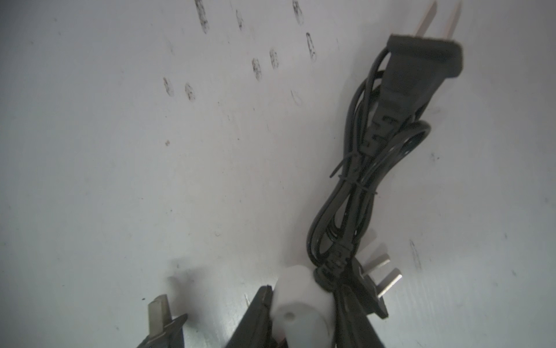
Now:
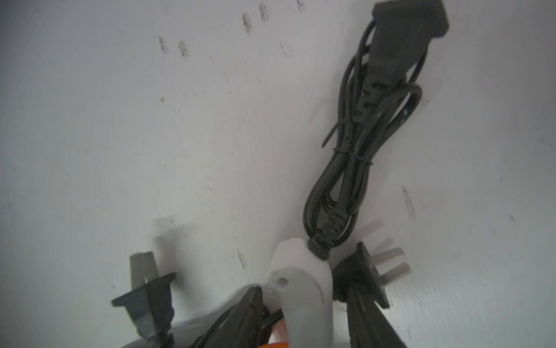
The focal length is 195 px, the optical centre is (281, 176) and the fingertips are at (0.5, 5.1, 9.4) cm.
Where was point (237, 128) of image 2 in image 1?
[245, 173]
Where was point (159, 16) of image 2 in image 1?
[165, 58]
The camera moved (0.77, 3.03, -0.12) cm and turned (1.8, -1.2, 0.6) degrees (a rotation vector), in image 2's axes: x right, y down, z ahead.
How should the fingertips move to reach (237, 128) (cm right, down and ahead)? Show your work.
Match in image 1: (245, 173)
Lens distortion: small
With the camera's turn undone = (245, 173) rotated by (-1.8, 1.2, -0.6) degrees = (249, 179)
Disparity in y = 179 - 128 = 51 px
Pixels from centre = 179 - 176 = 3 px
Depth = (focal length * move down - pixels from centre * move ahead) / disparity = (195 * 3.03 - 3 * (-0.12)) / 51 = (590.85 - (-0.36)) / 51 = 591.21 / 51 = 11.6 cm
Right of the camera ~ -2.6 cm
Down from the camera ~ -2.7 cm
Offset = (right, down, depth) - fingertips = (-2.6, -2.7, 11.6) - (0.5, 5.1, 9.4) = (-3.1, -7.8, 2.2) cm
Would the fingertips close on that exact spot? no
